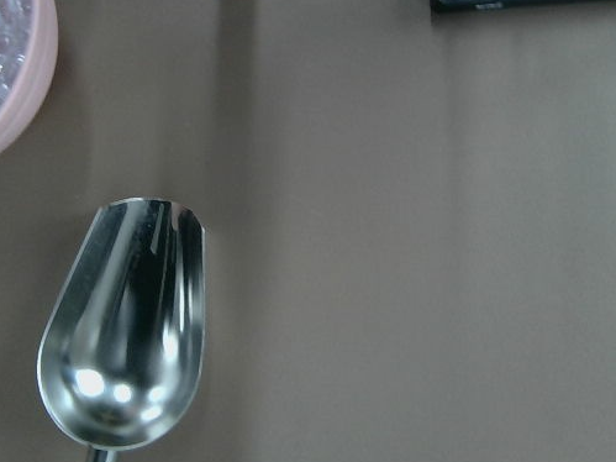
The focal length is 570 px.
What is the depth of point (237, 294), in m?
0.377
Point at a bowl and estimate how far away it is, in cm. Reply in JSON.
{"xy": [22, 103], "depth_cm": 31.4}
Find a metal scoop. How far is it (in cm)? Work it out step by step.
Location: (121, 345)
Edges: (44, 331), (201, 348)
Span in the image = sqrt((201 - 44)**2 + (348 - 331)**2) = 158 px
Actual span ~ 9.6 cm
Depth = focal length * actual span / span in the image = 570 * 9.6 / 158 = 34.6 cm
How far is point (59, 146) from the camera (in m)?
0.393
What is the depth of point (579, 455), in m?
0.352
